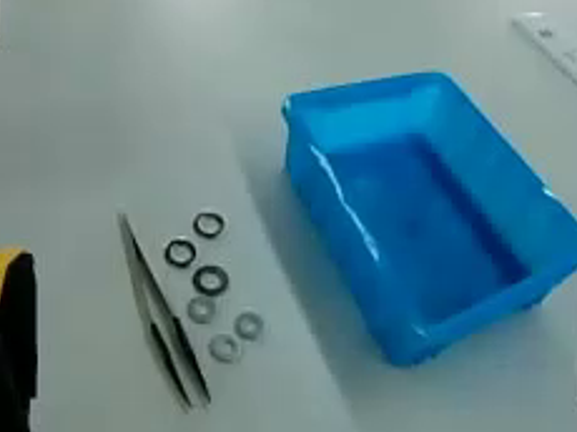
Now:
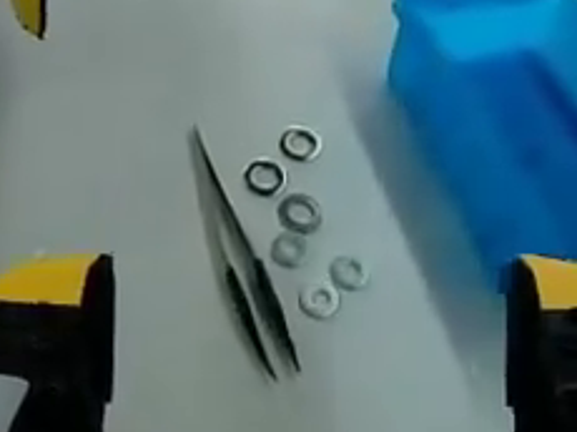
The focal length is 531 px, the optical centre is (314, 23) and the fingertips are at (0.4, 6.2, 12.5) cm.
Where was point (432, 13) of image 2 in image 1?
[316, 115]
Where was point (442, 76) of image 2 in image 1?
[324, 170]
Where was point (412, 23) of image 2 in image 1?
[299, 125]
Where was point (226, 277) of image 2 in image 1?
[150, 330]
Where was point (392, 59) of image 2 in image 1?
[287, 152]
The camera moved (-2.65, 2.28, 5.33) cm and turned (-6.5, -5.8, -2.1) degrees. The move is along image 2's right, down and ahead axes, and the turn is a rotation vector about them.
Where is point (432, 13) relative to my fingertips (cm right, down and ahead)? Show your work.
In image 1: (316, 115)
Lens distortion: small
Corrected for the turn = (316, 115) rotated by (6.5, 5.8, 2.1) degrees = (367, 55)
Shift in x = 367 − 432 = -65 px
Pixels from centre = 367 − 314 = 53 px
Depth = (focal length × move right − pixels from centre × move ahead) / shift = (531 × (-2.65) − 53 × 5.33) / (-65) = (-1407.15 − 282.49) / (-65) = -1689.64 / (-65) = 26.0 cm
Right of the camera = (x − centre x) × depth / focal length = (432 − 314) × 26.0 / 531 = 5.8 cm
Down from the camera = (y − centre y) × depth / focal length = (13 − 23) × 26.0 / 531 = -0.5 cm
Offset = (right, down, depth) − fingertips = (5.8, -0.5, 26.0) − (0.4, 6.2, 12.5) = (5.4, -6.7, 13.5) cm
Between the fingers? no
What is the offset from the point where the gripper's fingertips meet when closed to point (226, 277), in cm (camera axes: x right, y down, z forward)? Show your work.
In image 1: (150, 330)
Lens distortion: too large to triangulate
Estimated depth ≈ 18.7 cm
Right of the camera ≈ -3.4 cm
Down from the camera ≈ 9.8 cm
Offset = (right, down, depth) − fingertips = (-3.4, 9.8, 18.7) − (0.4, 6.2, 12.5) = (-3.8, 3.6, 6.2) cm
Between the fingers? no
